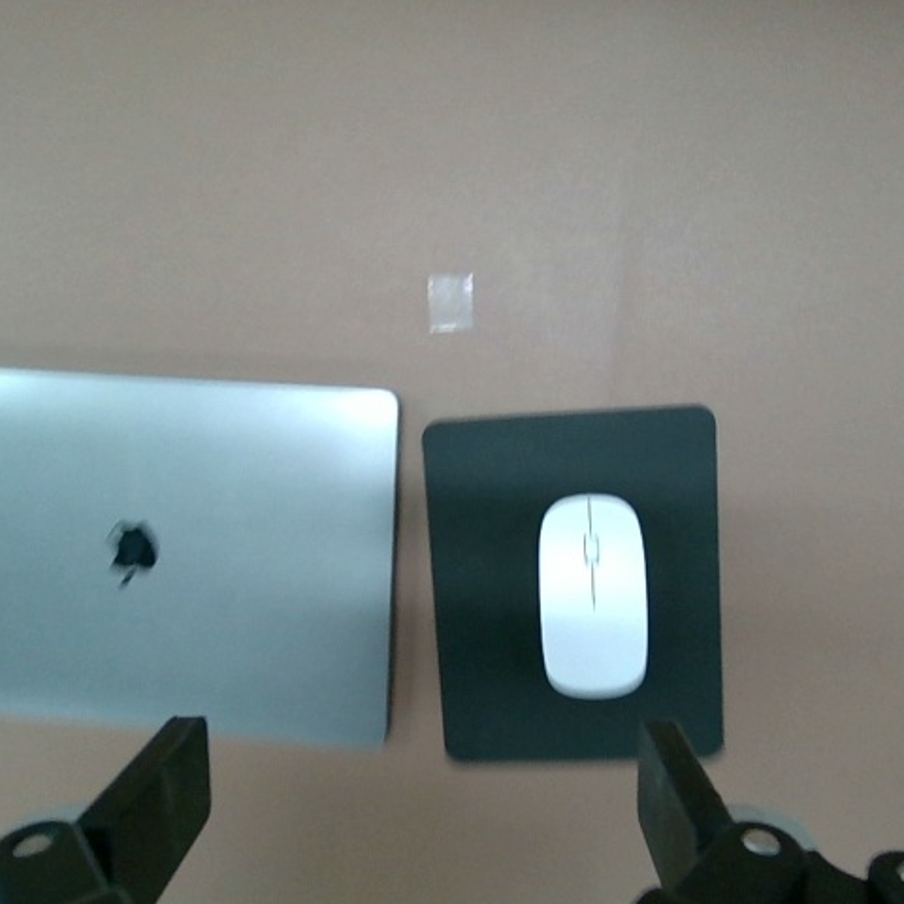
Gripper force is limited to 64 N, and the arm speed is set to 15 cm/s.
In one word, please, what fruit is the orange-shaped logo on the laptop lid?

Apple

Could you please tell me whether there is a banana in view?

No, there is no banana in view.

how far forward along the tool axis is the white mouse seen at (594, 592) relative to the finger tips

24.4 cm

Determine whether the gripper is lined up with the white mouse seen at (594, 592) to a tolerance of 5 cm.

no

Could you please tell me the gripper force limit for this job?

The gripper force limit is 64 N.

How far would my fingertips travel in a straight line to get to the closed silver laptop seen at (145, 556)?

31.8 cm

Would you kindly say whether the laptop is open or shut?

The laptop is shut.

